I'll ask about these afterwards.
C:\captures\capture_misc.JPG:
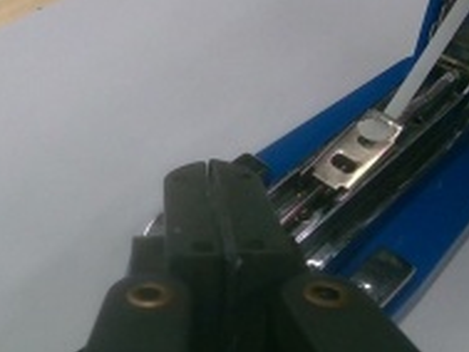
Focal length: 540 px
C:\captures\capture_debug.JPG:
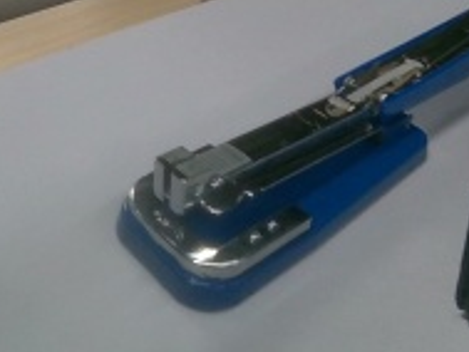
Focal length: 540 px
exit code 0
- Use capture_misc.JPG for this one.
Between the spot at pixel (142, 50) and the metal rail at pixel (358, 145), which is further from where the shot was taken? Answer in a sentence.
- It would be the spot at pixel (142, 50).
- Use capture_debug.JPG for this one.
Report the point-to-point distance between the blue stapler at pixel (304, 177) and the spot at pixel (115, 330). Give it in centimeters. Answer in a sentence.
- I get 8.6 cm.
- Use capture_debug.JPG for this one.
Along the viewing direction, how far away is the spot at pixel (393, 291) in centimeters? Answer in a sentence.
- That's 18.8 cm.
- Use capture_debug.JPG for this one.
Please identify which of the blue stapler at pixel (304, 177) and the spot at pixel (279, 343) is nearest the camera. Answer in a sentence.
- The spot at pixel (279, 343) is the nearer one.
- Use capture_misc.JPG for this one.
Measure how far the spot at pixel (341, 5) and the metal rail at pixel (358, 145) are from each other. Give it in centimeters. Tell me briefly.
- Looks like 12.0 cm.
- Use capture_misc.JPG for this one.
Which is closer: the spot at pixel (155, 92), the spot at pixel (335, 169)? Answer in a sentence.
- That's the spot at pixel (335, 169).
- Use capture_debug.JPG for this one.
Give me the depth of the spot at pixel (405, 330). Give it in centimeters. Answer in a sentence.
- The spot at pixel (405, 330) sits about 17.6 cm away.
